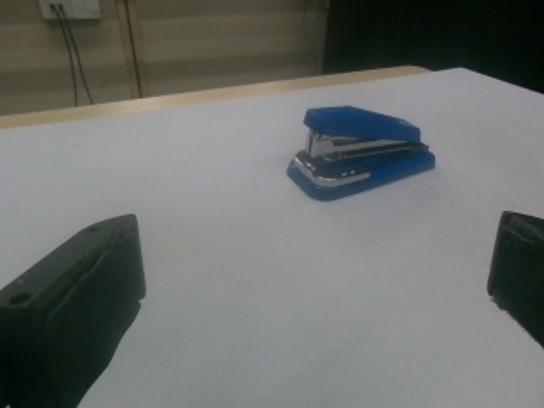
1. 7 centimeters — is pixel (388, 369) closer than that to the camera? Write 1 for yes and 0 for no.
0
2. Say the depth of pixel (235, 136).
36.8 centimeters
3. Is pixel (330, 33) nearer the camera than pixel (148, 182) is? Write 1 for yes and 0 for no.
0
4. How far off is pixel (182, 240) from whoever took this picture?
24.3 centimeters
5. Tell me the distance from the viewpoint to pixel (522, 73).
79.7 centimeters
6. Tell me how far into the scene pixel (543, 276) sits, measured from the camera.
6.8 centimeters
7. I'd like to know the distance between pixel (182, 240) and pixel (543, 276).
20.6 centimeters
